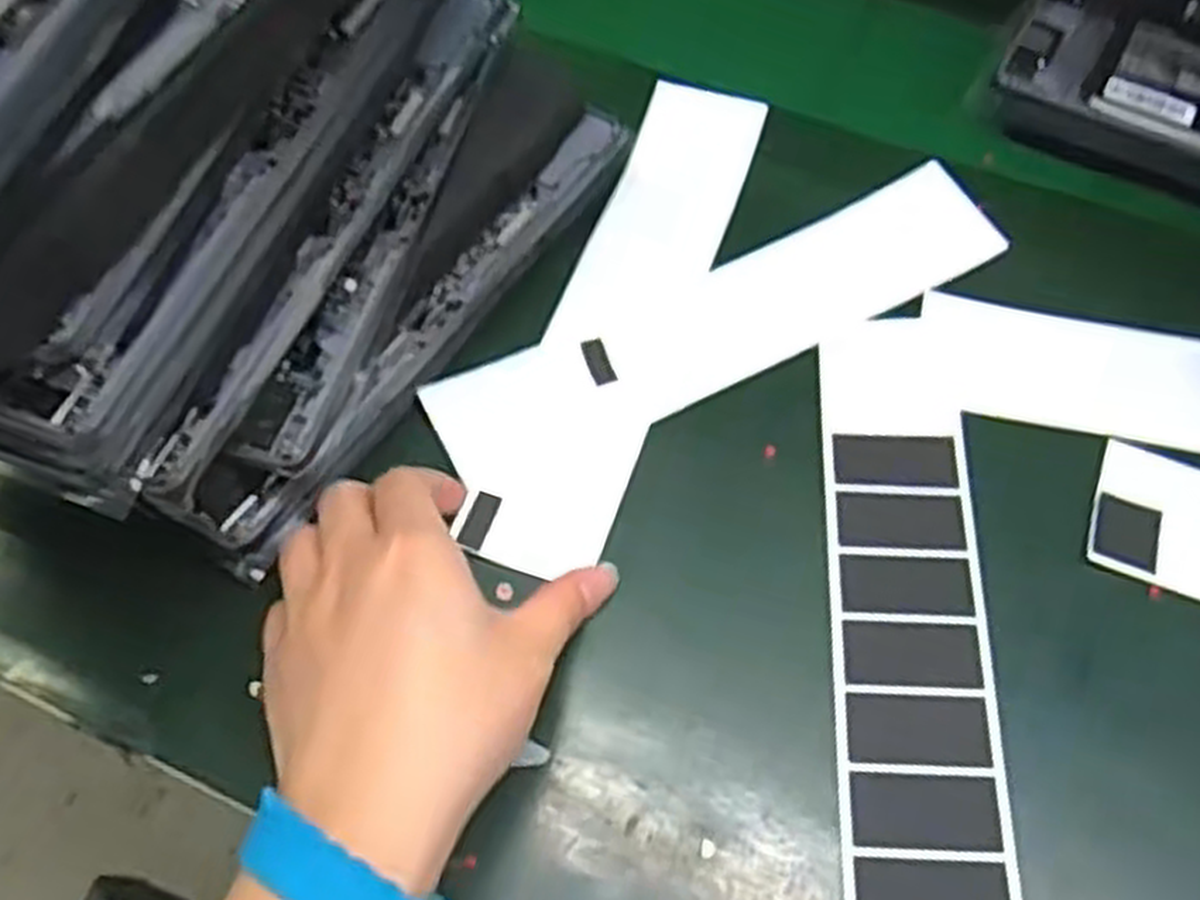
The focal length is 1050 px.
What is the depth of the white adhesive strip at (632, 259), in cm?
46.3
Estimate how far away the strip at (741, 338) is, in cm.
46.0
